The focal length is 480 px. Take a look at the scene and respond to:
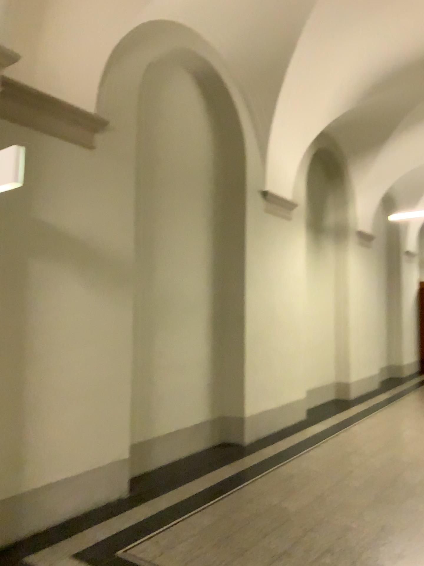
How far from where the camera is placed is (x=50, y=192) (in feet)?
11.3

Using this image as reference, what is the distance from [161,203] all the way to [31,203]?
1697mm

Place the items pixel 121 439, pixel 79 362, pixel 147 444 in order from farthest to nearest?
1. pixel 147 444
2. pixel 121 439
3. pixel 79 362

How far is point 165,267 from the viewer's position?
4.85m

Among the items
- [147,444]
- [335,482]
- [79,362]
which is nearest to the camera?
[79,362]

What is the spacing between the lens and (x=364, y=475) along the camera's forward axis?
4434 millimetres

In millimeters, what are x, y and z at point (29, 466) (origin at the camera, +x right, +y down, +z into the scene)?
(-1254, 1259, 3242)

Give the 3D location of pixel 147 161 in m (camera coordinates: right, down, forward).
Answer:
(-0.64, -1.19, 4.73)

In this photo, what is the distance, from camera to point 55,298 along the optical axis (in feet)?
11.3

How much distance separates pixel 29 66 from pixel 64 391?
2312mm

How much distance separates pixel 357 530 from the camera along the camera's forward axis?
11.0 ft

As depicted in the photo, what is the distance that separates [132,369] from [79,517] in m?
1.33

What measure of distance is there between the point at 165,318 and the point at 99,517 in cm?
194

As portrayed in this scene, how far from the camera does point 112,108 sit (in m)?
3.95

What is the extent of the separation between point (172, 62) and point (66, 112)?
1.86m

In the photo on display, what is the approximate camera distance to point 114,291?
394 cm

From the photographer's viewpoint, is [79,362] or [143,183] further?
[143,183]

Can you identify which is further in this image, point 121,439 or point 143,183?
point 143,183

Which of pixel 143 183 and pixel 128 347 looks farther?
pixel 143 183

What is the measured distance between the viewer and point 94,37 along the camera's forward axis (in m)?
3.76

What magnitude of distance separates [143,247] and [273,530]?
2.70 meters

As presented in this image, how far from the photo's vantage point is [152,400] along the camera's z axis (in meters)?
4.65

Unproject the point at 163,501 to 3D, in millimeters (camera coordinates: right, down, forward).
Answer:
(-390, 1737, 3756)
